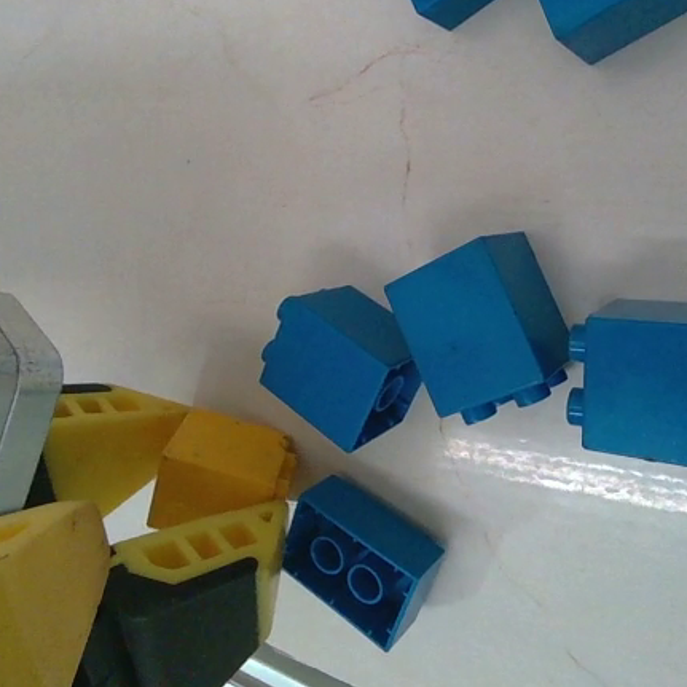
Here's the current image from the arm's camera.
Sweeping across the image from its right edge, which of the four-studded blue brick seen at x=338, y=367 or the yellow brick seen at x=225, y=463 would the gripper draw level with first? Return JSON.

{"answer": "the four-studded blue brick"}

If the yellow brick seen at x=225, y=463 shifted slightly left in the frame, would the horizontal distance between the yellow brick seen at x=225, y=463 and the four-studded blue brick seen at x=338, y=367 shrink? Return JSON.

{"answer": "no"}

